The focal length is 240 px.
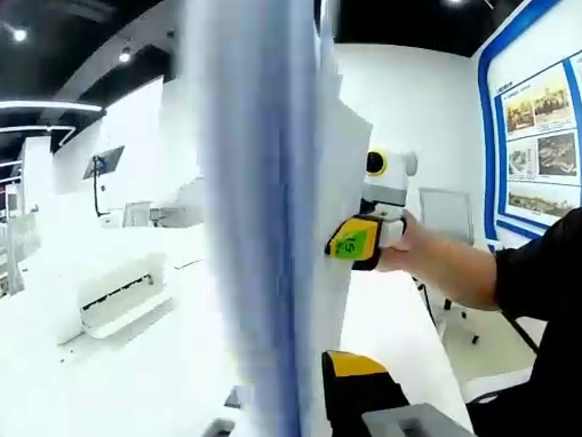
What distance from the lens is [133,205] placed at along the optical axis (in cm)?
222.7

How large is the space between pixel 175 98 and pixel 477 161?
12.103ft

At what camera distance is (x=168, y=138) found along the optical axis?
280.7 cm

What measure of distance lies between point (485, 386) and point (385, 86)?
251.6 centimetres

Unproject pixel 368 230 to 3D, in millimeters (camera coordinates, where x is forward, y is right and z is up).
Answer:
(157, 53, -8)

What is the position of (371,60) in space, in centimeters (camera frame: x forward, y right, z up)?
(204.7, 79.3, 170.3)

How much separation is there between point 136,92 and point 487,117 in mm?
4724

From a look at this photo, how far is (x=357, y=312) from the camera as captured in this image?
430 millimetres

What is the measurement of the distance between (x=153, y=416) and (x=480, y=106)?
3000 millimetres

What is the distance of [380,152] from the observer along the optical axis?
0.763 feet

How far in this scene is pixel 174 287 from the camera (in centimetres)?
56.0

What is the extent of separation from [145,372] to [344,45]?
2.924 meters

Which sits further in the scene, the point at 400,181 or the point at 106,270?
the point at 106,270

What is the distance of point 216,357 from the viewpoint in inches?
12.18

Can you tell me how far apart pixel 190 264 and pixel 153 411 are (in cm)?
58.6

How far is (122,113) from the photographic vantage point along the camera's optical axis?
10.041 feet

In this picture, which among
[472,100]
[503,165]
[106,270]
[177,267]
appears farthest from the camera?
[472,100]

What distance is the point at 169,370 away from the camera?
268 mm

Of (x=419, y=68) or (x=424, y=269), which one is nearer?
(x=424, y=269)

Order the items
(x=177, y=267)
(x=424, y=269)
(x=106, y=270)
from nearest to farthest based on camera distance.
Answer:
(x=424, y=269) < (x=106, y=270) < (x=177, y=267)

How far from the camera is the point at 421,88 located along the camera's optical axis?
76.40 inches

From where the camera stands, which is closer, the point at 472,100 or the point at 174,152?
the point at 472,100

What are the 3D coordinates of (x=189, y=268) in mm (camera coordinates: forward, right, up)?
(708, -327, -152)
